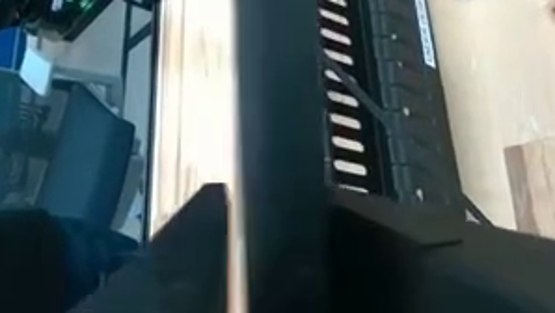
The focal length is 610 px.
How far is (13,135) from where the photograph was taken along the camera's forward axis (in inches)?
79.29

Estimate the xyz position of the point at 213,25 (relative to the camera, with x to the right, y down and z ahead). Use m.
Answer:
(-0.061, -0.123, 0.551)

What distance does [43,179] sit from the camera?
2.045 m

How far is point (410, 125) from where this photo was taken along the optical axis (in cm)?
31.3

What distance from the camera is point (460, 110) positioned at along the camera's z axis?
0.331m

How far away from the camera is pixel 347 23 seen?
0.389 meters

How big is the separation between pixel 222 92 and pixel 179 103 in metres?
0.075

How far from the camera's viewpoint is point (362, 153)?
36.2 centimetres

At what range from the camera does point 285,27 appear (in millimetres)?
68

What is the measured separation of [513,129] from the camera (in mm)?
306

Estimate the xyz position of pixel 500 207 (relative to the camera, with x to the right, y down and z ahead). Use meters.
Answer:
(0.105, 0.023, 0.306)

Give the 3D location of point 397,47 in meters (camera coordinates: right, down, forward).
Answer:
(0.062, -0.058, 0.325)

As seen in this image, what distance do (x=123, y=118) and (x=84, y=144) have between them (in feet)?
0.560

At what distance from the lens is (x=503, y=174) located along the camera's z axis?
30.7 cm
